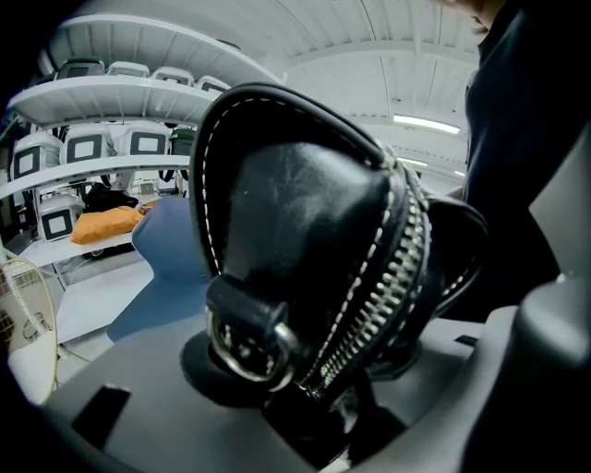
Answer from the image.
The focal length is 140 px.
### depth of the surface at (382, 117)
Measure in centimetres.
Approximately 227.0 centimetres.

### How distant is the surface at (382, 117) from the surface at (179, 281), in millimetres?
Approximately 4175 millimetres.

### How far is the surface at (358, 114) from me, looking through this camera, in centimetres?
Approximately 264.6 centimetres.

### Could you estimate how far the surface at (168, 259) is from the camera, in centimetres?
Approximately 50.3 centimetres.

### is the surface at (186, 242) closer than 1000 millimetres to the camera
Yes.

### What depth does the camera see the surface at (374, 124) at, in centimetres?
Approximately 269.3 centimetres.

